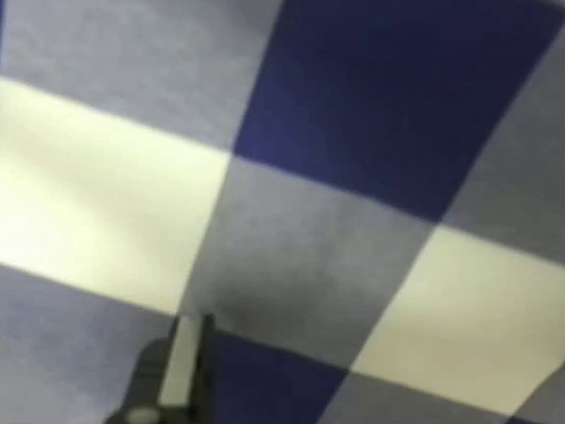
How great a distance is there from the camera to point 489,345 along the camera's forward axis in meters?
0.163

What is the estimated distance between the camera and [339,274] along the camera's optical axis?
0.153 meters

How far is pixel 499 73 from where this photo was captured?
0.124 metres

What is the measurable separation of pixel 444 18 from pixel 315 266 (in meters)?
0.056

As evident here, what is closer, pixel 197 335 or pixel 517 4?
pixel 517 4

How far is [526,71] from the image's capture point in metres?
0.124

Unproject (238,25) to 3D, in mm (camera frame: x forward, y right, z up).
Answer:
(122, -7, 29)

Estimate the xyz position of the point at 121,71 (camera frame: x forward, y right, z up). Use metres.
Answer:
(0.128, -0.027, 0.023)

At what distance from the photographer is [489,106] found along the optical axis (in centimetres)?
12.8

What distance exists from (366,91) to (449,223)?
0.032 m

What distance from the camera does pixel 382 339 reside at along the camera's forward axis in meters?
0.164

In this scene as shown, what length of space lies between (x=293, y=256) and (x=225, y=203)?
0.059 feet

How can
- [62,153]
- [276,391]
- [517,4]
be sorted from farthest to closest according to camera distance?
[276,391]
[62,153]
[517,4]

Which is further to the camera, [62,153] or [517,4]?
[62,153]

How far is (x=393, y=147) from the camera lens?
13.4 cm

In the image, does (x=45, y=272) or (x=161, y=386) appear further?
(x=45, y=272)

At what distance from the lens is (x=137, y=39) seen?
0.125 m

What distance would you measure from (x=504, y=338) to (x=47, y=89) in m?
0.104

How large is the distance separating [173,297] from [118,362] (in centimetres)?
2.6

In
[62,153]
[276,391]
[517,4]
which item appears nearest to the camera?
[517,4]

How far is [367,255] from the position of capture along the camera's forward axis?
150 millimetres

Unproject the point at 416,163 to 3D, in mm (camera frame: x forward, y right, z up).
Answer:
(136, 24, 9)
